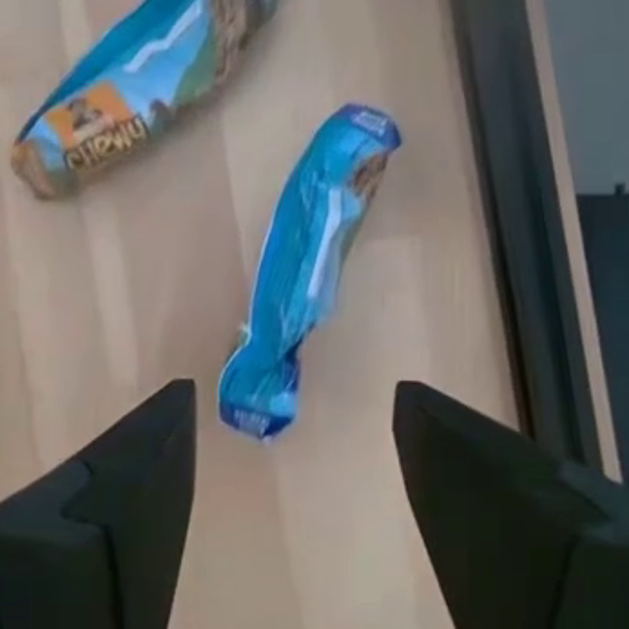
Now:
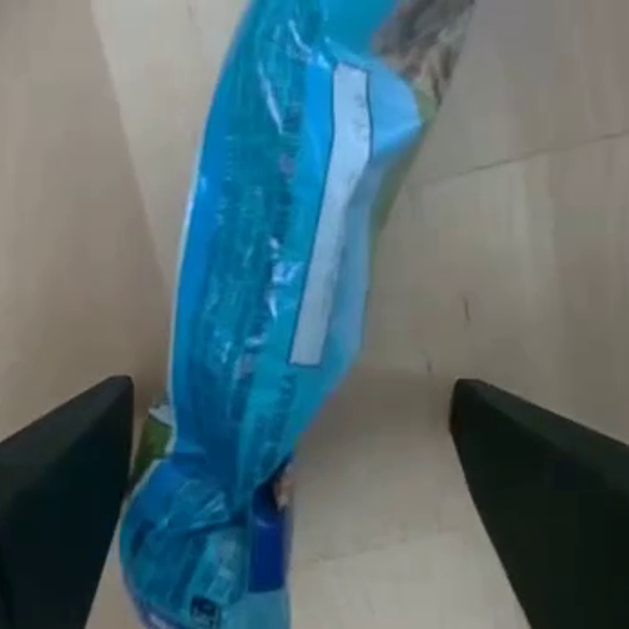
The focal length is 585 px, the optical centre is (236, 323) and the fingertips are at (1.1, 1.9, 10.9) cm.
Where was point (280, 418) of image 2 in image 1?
[300, 319]
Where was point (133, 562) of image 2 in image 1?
[230, 386]
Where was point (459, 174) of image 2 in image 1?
[380, 239]
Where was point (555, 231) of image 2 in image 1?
[422, 273]
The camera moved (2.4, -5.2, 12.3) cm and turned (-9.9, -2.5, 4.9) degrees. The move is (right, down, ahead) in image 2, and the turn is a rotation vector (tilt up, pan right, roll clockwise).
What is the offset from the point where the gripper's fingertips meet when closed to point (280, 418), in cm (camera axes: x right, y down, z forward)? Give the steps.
Same point in image 1: (300, 319)
Lens distortion: small
Without the rotation = (300, 319) rotated by (9.9, 2.5, -4.9) degrees = (322, 210)
Disparity in y = 210 - 418 = -208 px
Pixels from centre = 210 - 323 = -113 px
Depth = (focal length * move down - pixels from centre * move ahead) / disparity = (585 * (-5.2) - (-113) * 12.3) / (-208) = (-3042 - (-1389.9)) / (-208) = -1652.1 / (-208) = 7.9 cm
Right of the camera = (x - centre x) * depth / focal length = (280 - 236) * 7.9 / 585 = 0.6 cm
Down from the camera = (y - centre y) * depth / focal length = (418 - 323) * 7.9 / 585 = 1.3 cm
From the fingertips = (right, down, depth) - fingertips = (0.6, 1.3, 7.9) - (1.1, 1.9, 10.9) = (-0.5, -0.6, -3.0) cm
If I closed now, would that point be between the fingertips? maybe
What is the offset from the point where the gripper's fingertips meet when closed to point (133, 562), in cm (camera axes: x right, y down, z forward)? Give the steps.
Same point in image 1: (230, 386)
Lens distortion: small
Without the rotation = (230, 386) rotated by (9.9, 2.5, -4.9) degrees = (257, 284)
Disparity in y = 284 - 562 = -278 px
Pixels from centre = 284 - 323 = -39 px
Depth = (focal length * move down - pixels from centre * move ahead) / disparity = (585 * (-5.2) - (-39) * 12.3) / (-278) = (-3042 - (-479.7)) / (-278) = -2562.3 / (-278) = 9.2 cm
Right of the camera = (x - centre x) * depth / focal length = (133 - 236) * 9.2 / 585 = -1.6 cm
Down from the camera = (y - centre y) * depth / focal length = (562 - 323) * 9.2 / 585 = 3.8 cm
From the fingertips = (right, down, depth) - fingertips = (-1.6, 3.8, 9.2) - (1.1, 1.9, 10.9) = (-2.7, 1.9, -1.7) cm
If I closed now, would that point be between the fingertips? maybe
